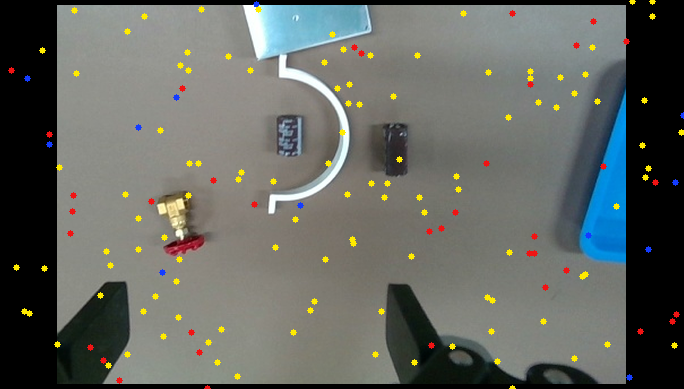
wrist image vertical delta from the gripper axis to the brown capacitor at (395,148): 2.3 centimetres up
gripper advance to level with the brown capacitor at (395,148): 36.7 centimetres
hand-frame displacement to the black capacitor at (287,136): 1.3 centimetres to the right, 3.7 centimetres up and 36.3 centimetres forward
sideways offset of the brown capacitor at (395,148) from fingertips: 14.3 centimetres to the right
